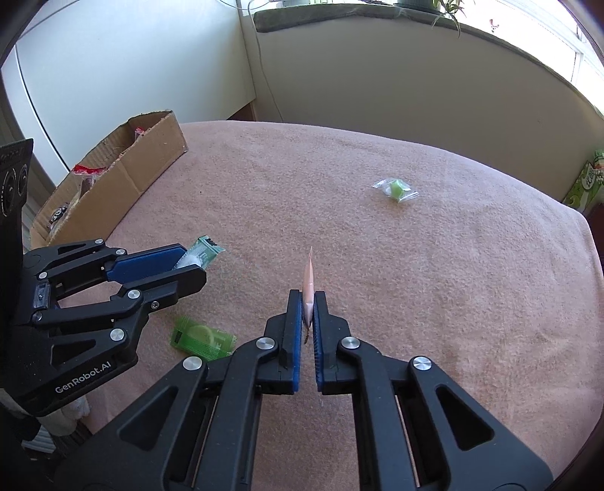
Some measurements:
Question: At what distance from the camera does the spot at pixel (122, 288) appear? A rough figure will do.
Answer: ~9 cm

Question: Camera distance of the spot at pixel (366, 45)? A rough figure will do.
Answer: ~42 cm

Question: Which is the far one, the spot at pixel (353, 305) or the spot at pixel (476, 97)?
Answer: the spot at pixel (476, 97)

